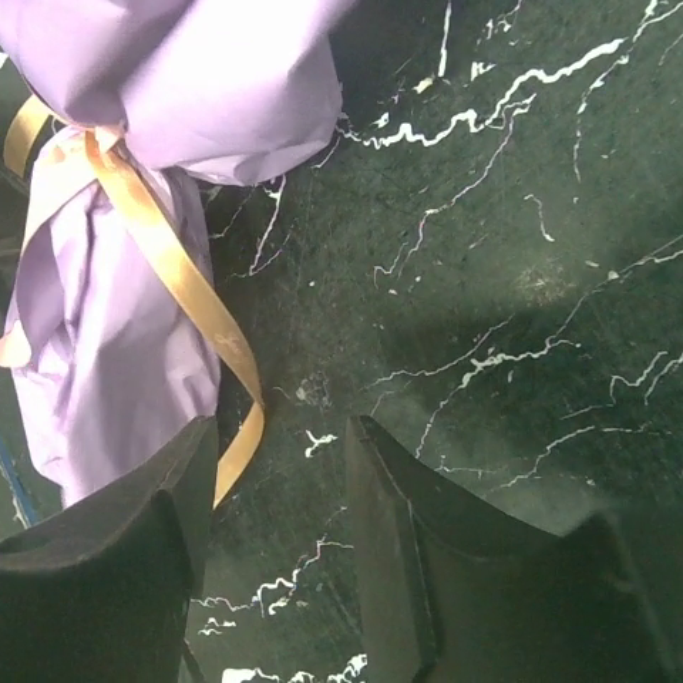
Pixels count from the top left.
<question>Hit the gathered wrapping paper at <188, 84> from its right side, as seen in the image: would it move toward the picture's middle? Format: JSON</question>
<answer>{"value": "no"}</answer>
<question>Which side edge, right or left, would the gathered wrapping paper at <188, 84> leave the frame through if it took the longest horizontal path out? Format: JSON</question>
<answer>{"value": "right"}</answer>
